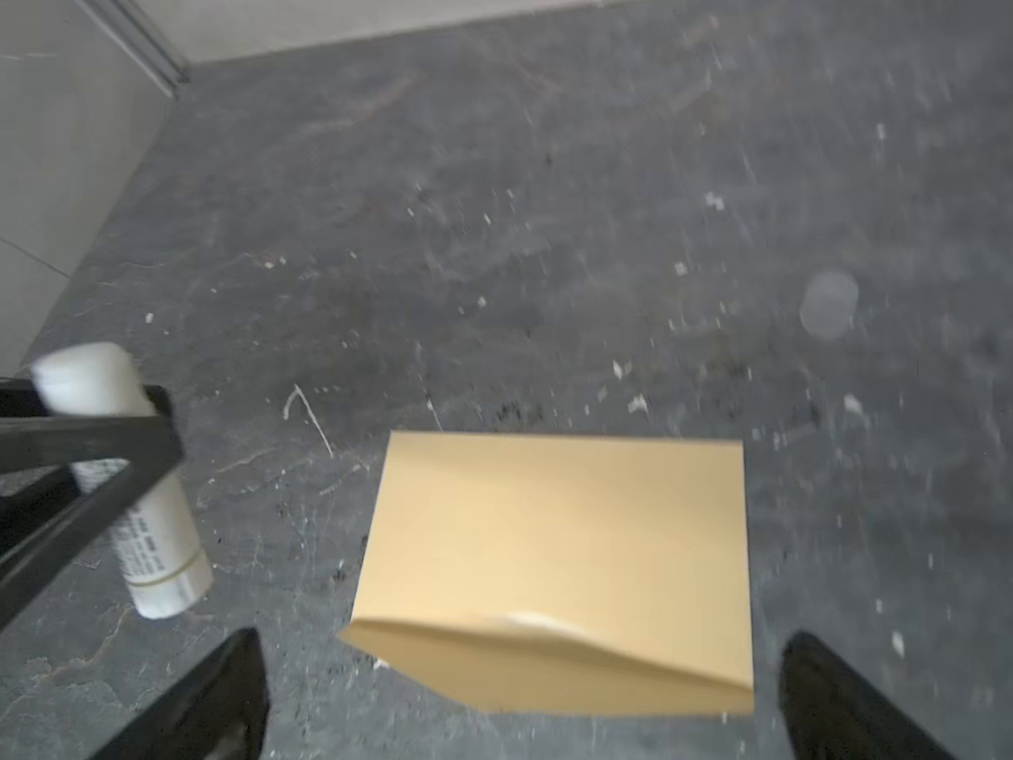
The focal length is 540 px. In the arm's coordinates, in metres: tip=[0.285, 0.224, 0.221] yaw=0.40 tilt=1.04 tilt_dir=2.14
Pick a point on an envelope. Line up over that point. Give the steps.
Envelope: at (551, 591)
Where the gripper would land: (640, 679)
Error right in the image ≈ -0.042 m
Error up in the image ≈ 0.039 m
Image right, in the arm's axes = (cos(yaw), sin(yaw)) = (cos(0.40), sin(0.40)) = (0.921, 0.389)
Image up, in the arm's axes = (-sin(yaw), cos(yaw)) = (-0.389, 0.921)
Move = error right × image right + error up × image up = -0.042 × (0.921, 0.389) + 0.039 × (-0.389, 0.921) = (-0.054, 0.020) m
Target = tip + move = (0.285, 0.224) + (-0.054, 0.020) = (0.231, 0.244) m
Distance to move = √((-0.054)² + 0.020²) = 0.058 m
Lined up before the move (within 0.02 m)? 0.058 ≥ 0.02, so no
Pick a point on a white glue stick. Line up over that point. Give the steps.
White glue stick: at (84, 380)
Where the gripper would land: (640, 679)
Error right in the image ≈ -0.136 m
Error up in the image ≈ 0.073 m
Image right, in the arm's axes = (cos(yaw), sin(yaw)) = (cos(0.40), sin(0.40)) = (0.921, 0.389)
Image up, in the arm's axes = (-sin(yaw), cos(yaw)) = (-0.389, 0.921)
Move = error right × image right + error up × image up = -0.136 × (0.921, 0.389) + 0.073 × (-0.389, 0.921) = (-0.154, 0.014) m
Target = tip + move = (0.285, 0.224) + (-0.154, 0.014) = (0.131, 0.238) m
Distance to move = √((-0.154)² + 0.014²) = 0.155 m
Lined up before the move (within 0.02 m)? 0.155 ≥ 0.02, so no
